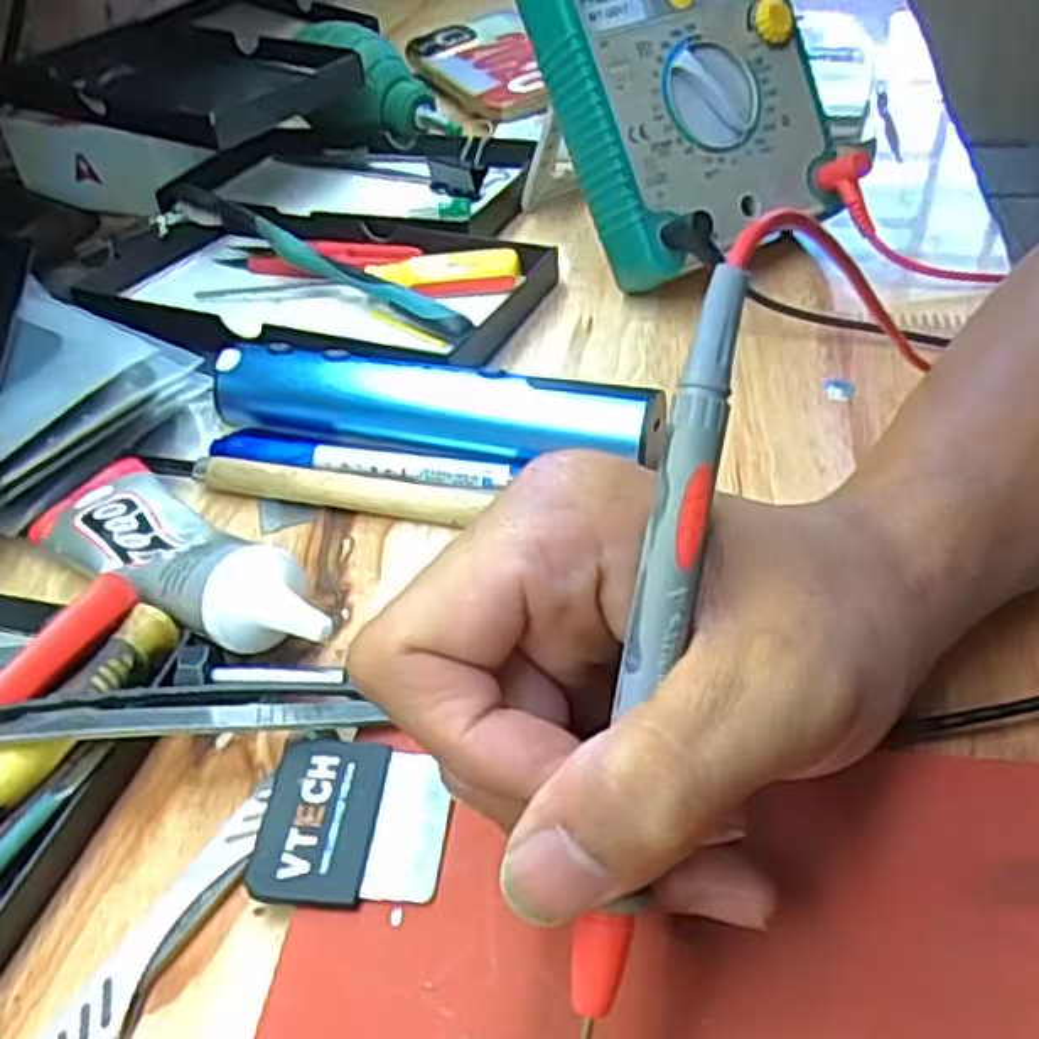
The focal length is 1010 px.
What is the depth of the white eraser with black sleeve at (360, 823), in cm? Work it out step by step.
Opposite edges: (260, 823), (449, 823)
Actual size: about 4.2 cm
Size in pixels = 449 - 260 = 189 px
Distance from the camera = focal length * actual size / size in pixels = 1010 * 4.2 / 189 = 22.4 cm
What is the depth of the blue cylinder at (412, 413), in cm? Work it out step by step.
Opposite edges: (213, 385), (662, 433)
Actual size: about 14.9 cm
Size in pixels = sqrt((662 - 213)^2 + (433 - 385)^2) = 452 px
Distance from the camera = focal length * actual size / size in pixels = 1010 * 14.9 / 452 = 33.3 cm
